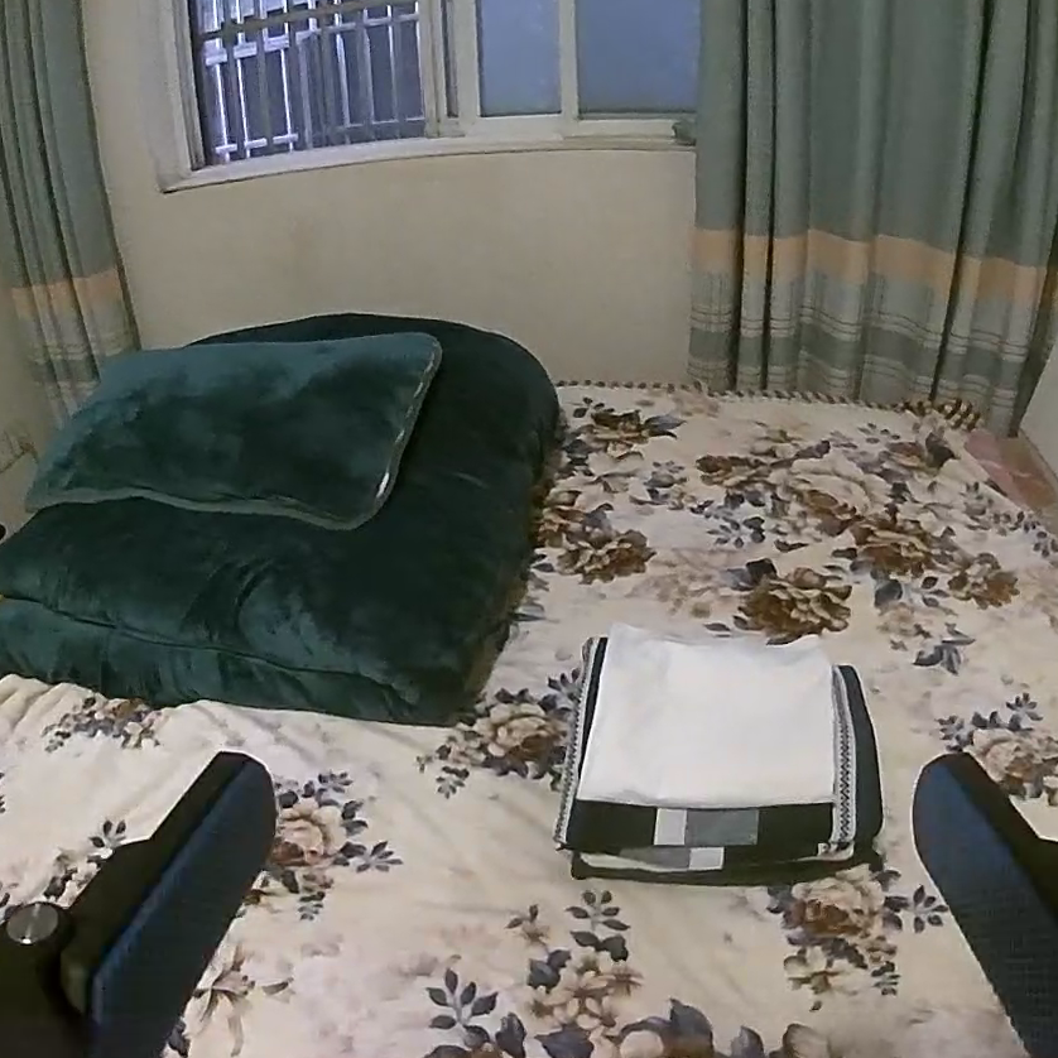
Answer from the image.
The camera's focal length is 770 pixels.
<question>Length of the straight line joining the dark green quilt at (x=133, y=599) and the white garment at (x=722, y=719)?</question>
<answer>~83.8 centimeters</answer>
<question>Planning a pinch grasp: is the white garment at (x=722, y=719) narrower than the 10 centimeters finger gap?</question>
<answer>no</answer>
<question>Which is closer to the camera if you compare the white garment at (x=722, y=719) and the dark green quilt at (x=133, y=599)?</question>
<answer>the white garment</answer>
